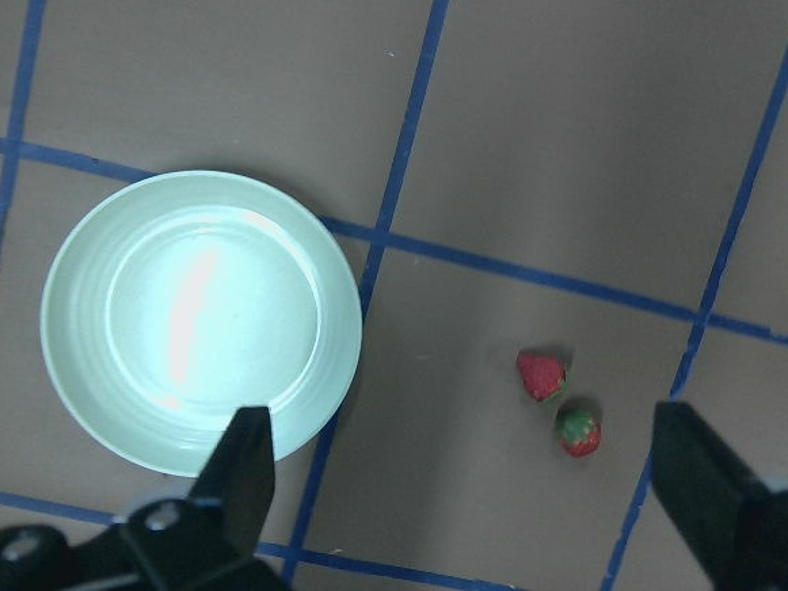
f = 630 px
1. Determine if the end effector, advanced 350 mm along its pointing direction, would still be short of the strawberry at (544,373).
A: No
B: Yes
A: No
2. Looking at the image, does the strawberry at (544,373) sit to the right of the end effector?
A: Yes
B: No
A: Yes
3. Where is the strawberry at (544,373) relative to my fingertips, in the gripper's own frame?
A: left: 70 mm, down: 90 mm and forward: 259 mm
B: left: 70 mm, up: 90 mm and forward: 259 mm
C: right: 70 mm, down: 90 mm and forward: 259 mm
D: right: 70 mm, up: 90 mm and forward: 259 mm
C: right: 70 mm, down: 90 mm and forward: 259 mm
